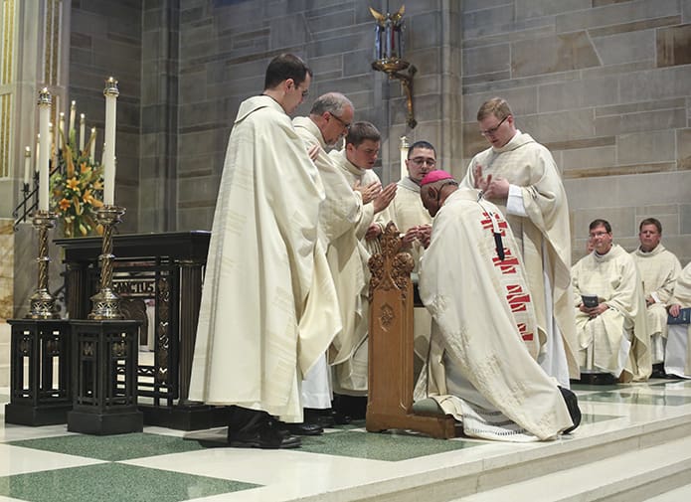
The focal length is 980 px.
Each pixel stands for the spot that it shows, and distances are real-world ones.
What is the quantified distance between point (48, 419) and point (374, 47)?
768cm

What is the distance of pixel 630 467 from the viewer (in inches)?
185

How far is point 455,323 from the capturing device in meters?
4.67

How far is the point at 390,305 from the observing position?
4.89m

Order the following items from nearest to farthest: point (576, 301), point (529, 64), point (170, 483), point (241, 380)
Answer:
point (170, 483) < point (241, 380) < point (576, 301) < point (529, 64)

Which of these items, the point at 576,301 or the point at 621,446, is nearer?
the point at 621,446

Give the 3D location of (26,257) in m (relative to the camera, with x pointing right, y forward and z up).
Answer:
(-2.65, 8.10, -0.06)

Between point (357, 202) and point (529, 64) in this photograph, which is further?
point (529, 64)

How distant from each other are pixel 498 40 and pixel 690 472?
686 centimetres

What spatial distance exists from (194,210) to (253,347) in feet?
31.2

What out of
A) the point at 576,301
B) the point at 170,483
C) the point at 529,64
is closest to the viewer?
the point at 170,483

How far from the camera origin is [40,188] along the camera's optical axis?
5.07m

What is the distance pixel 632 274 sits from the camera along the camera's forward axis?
8.80m

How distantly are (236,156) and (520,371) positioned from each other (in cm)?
164

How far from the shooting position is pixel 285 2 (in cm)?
1287

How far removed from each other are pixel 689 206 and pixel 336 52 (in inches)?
189

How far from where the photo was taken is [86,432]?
4703mm

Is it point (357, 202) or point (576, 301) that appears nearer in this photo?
point (357, 202)

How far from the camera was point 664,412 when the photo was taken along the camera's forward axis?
591 cm

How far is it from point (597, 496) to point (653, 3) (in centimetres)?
718

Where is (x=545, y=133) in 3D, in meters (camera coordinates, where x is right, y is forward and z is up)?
(2.16, 10.56, 1.27)

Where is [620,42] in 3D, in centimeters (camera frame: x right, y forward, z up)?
(287, 1019, 218)

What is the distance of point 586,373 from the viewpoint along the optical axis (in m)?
8.57
